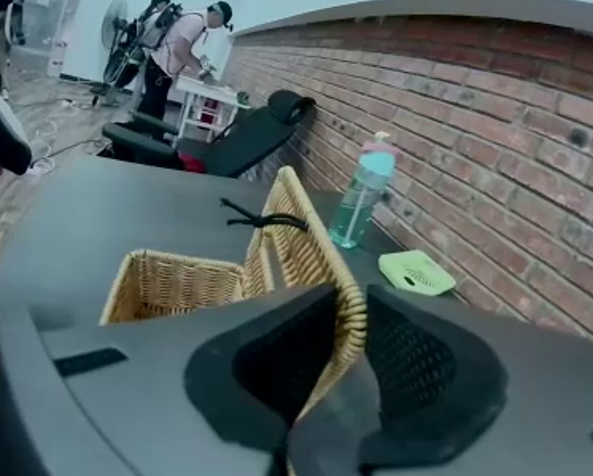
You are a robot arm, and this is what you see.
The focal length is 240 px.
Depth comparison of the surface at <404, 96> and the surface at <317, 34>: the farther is the surface at <317, 34>.
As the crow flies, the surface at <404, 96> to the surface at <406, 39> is 23.1 centimetres.
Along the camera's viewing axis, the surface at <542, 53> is 24.2 centimetres out.
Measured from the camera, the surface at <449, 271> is 53.2 centimetres away.
